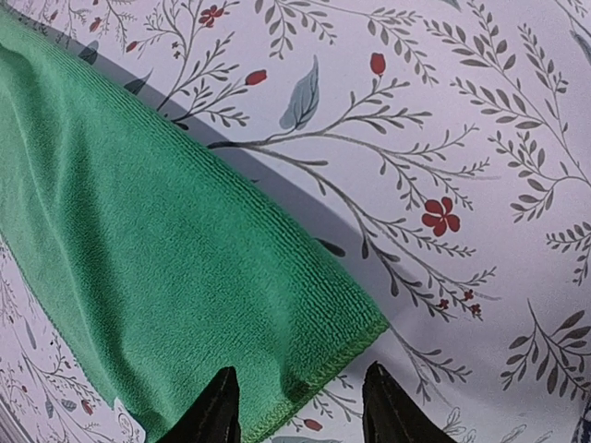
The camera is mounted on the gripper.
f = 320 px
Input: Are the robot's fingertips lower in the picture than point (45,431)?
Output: No
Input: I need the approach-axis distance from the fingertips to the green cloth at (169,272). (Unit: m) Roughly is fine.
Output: 0.04 m
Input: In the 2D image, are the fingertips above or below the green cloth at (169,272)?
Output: Below
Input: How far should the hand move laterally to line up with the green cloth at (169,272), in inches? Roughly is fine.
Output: Left by 2 in
